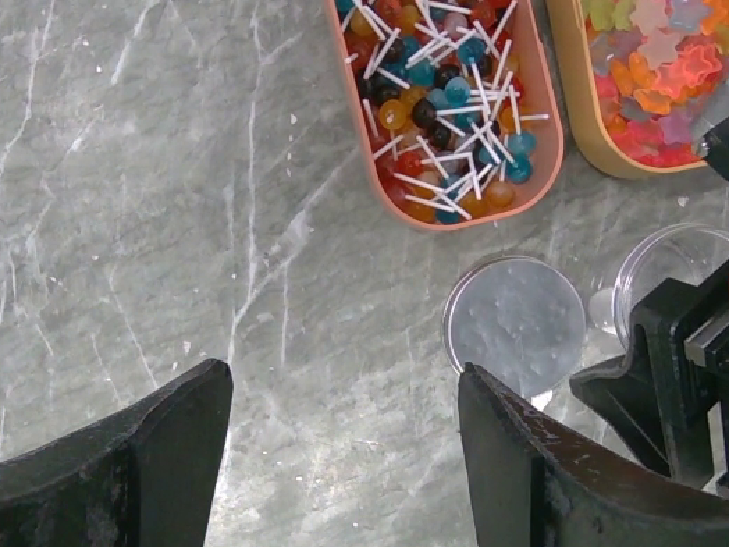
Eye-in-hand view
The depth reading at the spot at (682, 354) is 7.5 inches.
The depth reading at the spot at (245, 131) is 13.6 inches.
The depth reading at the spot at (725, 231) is 14.4 inches.
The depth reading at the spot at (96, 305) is 13.5 inches.
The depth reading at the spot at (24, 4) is 13.3 inches.
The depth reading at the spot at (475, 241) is 14.0 inches.
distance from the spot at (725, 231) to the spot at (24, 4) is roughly 16.9 inches
